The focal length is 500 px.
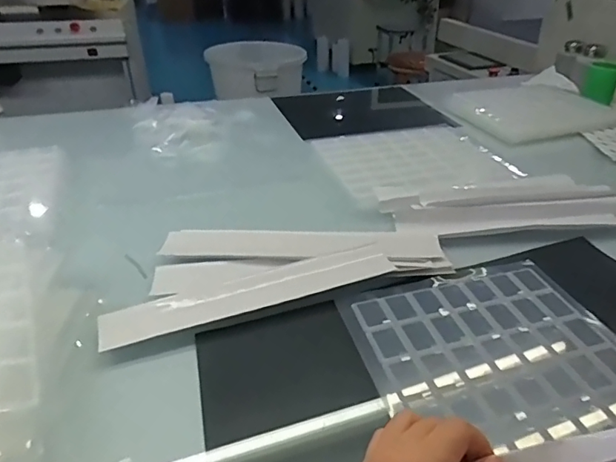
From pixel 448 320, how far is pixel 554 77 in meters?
1.01

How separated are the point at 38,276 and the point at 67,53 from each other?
193.6 centimetres

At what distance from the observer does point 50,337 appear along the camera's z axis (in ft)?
1.45

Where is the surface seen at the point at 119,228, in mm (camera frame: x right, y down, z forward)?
(-245, -4, 672)

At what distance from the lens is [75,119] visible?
1041 millimetres

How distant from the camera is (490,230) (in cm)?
62.4

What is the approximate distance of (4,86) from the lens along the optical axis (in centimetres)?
224.5

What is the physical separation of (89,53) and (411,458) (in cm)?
227.3

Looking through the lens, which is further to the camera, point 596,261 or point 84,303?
point 596,261

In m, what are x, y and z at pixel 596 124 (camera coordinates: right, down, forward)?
(0.613, -0.227, 1.010)

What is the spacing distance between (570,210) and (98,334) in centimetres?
59.6

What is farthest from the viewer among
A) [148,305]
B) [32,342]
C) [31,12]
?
[31,12]

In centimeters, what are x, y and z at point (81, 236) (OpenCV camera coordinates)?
(-27.1, 0.7, 62.1)

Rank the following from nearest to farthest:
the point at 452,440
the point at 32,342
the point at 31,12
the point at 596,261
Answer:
the point at 452,440
the point at 32,342
the point at 596,261
the point at 31,12

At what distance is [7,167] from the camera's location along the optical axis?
786 mm

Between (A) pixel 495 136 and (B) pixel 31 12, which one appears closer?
(A) pixel 495 136

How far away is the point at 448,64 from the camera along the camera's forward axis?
75.27 inches

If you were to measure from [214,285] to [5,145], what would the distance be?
718 millimetres

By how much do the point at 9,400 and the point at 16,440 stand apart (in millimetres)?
30

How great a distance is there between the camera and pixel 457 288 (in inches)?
20.59

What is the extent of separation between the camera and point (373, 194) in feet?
2.25

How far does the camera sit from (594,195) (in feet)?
2.24

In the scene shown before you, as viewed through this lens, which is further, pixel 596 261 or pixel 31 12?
pixel 31 12
